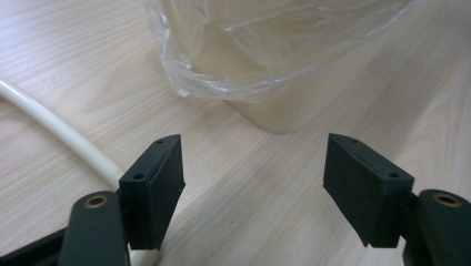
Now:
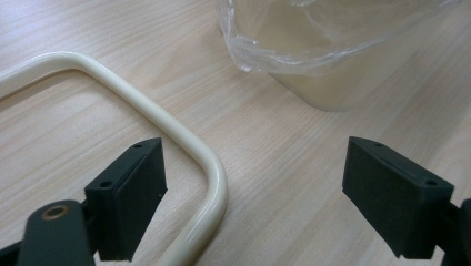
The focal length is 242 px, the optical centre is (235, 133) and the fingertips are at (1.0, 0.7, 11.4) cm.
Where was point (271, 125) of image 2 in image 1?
[215, 152]
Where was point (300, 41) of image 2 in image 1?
[235, 66]
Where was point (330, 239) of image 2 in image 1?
out of view
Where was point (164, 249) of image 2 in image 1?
out of view
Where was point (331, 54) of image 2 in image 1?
[264, 82]
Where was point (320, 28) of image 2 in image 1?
[251, 54]
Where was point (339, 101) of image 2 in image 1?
[287, 123]
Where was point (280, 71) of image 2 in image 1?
[218, 97]
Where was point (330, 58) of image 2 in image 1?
[264, 85]
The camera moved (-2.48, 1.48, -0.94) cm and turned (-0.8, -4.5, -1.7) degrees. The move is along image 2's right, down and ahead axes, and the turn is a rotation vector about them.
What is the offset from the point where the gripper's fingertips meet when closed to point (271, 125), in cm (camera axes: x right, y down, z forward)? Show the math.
In image 1: (215, 152)
Lens distortion: small
With the camera's turn undone = (215, 152) rotated by (0.8, 4.5, 1.7) degrees = (234, 148)
Shift in x = 234 - 271 = -37 px
Pixels from centre = 234 - 235 = -1 px
Depth = (focal length · move right - pixels from centre · move ahead) / shift = (242 · (-2.48) - (-1) · (-0.94)) / (-37) = (-600.16 - 0.94) / (-37) = -601.1 / (-37) = 16.2 cm
Right of the camera = (x - centre x) · depth / focal length = (271 - 235) · 16.2 / 242 = 2.4 cm
Down from the camera = (y - centre y) · depth / focal length = (125 - 133) · 16.2 / 242 = -0.5 cm
Offset = (right, down, depth) - fingertips = (2.4, -0.5, 16.2) - (1.0, 0.7, 11.4) = (1.4, -1.2, 4.8) cm
Between the fingers? no
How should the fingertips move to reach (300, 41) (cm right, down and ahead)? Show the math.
In image 1: (235, 66)
Lens distortion: small
With the camera's turn undone = (235, 66) rotated by (0.8, 4.5, 1.7) degrees = (256, 62)
Shift in x = 256 - 300 = -44 px
Pixels from centre = 256 - 235 = 21 px
Depth = (focal length · move right - pixels from centre · move ahead) / shift = (242 · (-2.48) - 21 · (-0.94)) / (-44) = (-600.16 - (-19.74)) / (-44) = -580.42 / (-44) = 13.2 cm
Right of the camera = (x - centre x) · depth / focal length = (300 - 235) · 13.2 / 242 = 3.5 cm
Down from the camera = (y - centre y) · depth / focal length = (41 - 133) · 13.2 / 242 = -5.0 cm
Offset = (right, down, depth) - fingertips = (3.5, -5.0, 13.2) - (1.0, 0.7, 11.4) = (2.5, -5.7, 1.8) cm
Between the fingers? no
